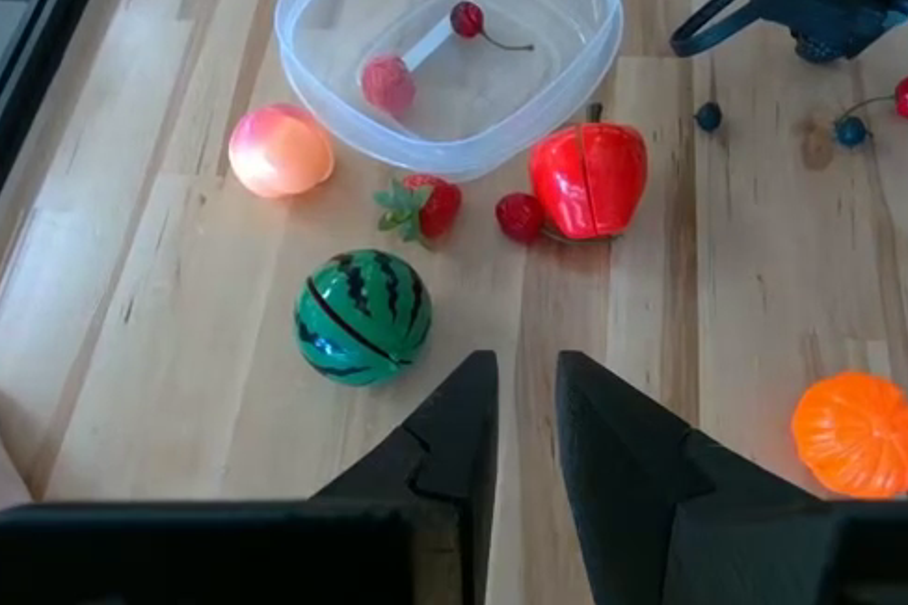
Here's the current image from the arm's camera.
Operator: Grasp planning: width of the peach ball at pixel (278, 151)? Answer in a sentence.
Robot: The real width of the peach ball at pixel (278, 151) is roughly 5 centimetres.
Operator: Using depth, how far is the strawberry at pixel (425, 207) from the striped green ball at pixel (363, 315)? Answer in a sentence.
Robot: The straight-line distance between the strawberry at pixel (425, 207) and the striped green ball at pixel (363, 315) is 8 centimetres.
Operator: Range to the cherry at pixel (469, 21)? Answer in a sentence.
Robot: Measured from the camera, the cherry at pixel (469, 21) is 36 centimetres away.
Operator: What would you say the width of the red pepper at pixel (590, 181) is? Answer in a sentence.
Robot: The estimated width of the red pepper at pixel (590, 181) is 6 centimetres.
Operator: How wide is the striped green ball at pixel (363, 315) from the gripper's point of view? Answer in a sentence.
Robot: The real width of the striped green ball at pixel (363, 315) is roughly 6 centimetres.
